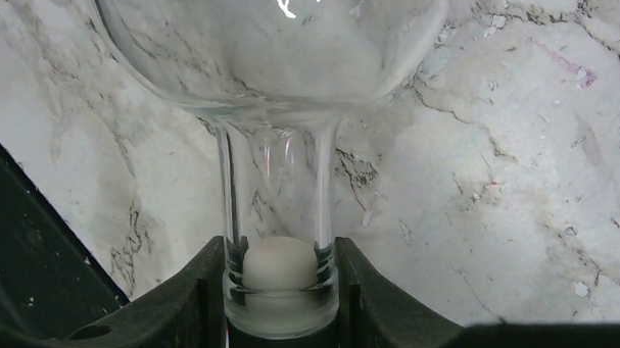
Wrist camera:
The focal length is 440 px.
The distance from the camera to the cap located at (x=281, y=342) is 11.3 cm.
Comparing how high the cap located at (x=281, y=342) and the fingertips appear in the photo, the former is lower.
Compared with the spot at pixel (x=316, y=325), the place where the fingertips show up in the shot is higher.
